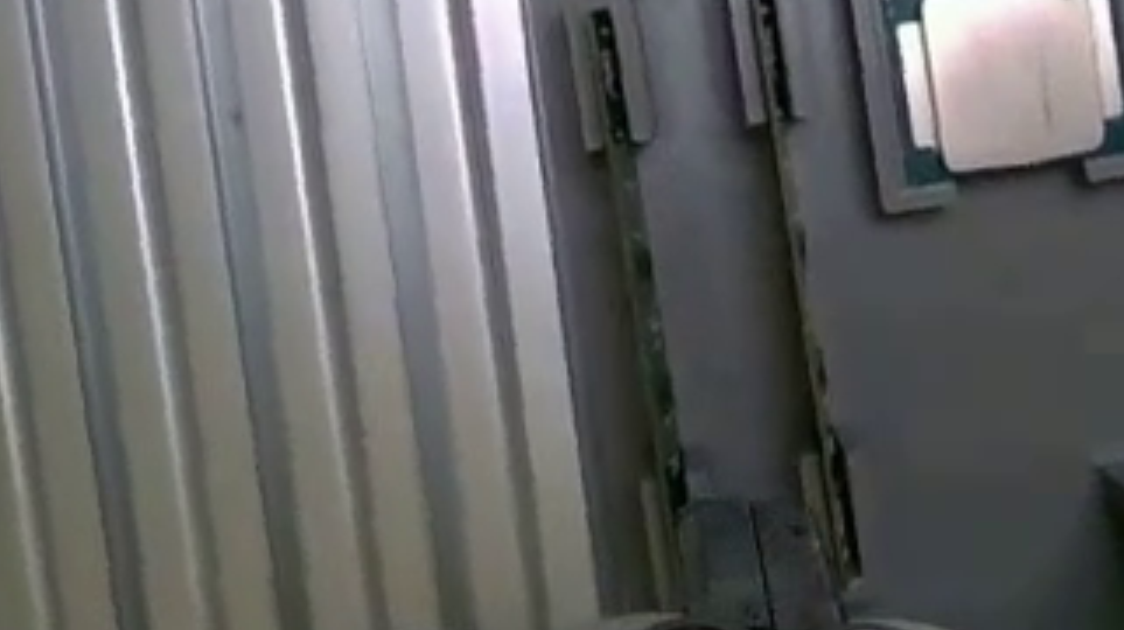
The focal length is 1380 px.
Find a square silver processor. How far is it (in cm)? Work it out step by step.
Position in the image: (1006, 85)
Opposite edges: (904, 87), (1102, 59)
Span in pixels = √((1102 − 904)² + (87 − 59)²) = 200 px
True span ≈ 4.5 cm
Depth = focal length × true span ÷ span in pixels = 1380 × 4.5 ÷ 200 = 31.1 cm
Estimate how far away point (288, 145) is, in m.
0.333
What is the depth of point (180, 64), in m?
0.332
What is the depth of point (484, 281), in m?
0.334
